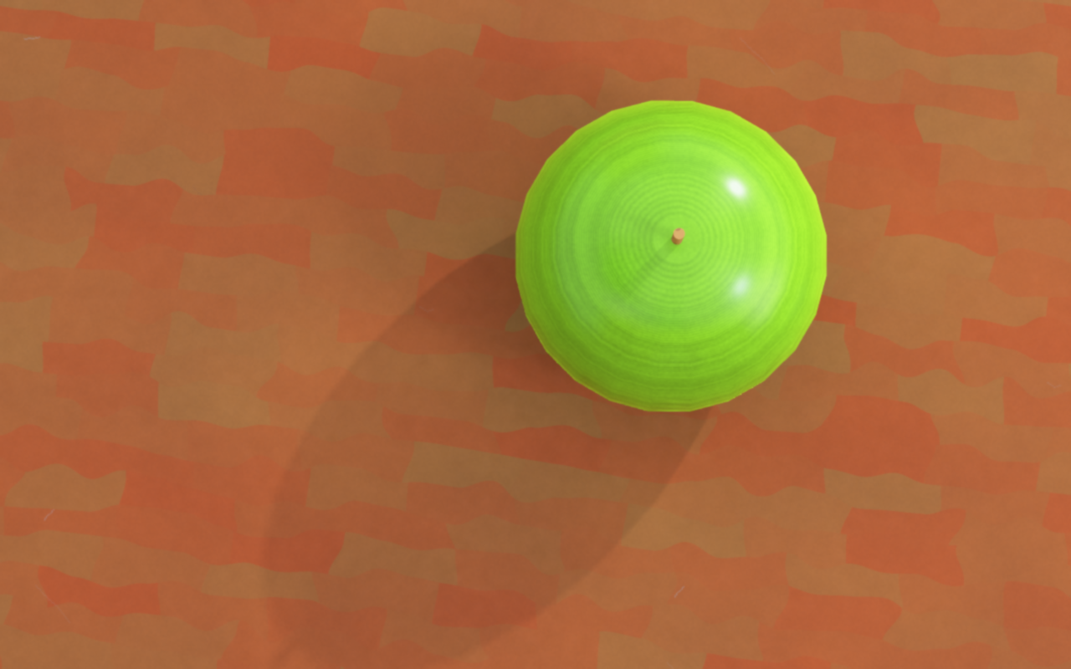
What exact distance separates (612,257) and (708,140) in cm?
3.5

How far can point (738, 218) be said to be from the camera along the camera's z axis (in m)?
0.630

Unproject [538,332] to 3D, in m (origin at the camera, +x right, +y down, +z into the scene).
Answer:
(0.001, 0.000, 0.654)

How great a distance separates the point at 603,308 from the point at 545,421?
0.219 feet

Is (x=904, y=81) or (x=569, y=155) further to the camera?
(x=904, y=81)

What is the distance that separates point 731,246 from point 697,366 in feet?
0.095

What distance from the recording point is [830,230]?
695mm

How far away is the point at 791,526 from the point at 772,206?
0.308ft

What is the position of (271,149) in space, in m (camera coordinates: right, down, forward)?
(-0.065, -0.046, 0.697)

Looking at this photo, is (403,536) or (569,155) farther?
(403,536)

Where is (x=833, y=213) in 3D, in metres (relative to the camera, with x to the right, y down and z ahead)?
(0.074, -0.030, 0.695)

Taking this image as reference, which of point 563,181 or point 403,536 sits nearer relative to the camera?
point 563,181

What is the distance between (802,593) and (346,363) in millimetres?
125

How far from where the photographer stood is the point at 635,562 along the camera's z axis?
2.257 feet

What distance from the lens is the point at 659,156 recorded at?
63.3 centimetres

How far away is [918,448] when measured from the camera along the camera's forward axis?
0.690 meters

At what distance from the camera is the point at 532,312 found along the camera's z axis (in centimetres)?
65.0

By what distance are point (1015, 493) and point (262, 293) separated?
191 mm

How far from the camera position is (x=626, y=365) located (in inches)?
25.08

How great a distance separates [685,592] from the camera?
687 millimetres

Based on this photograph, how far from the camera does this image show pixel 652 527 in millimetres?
689
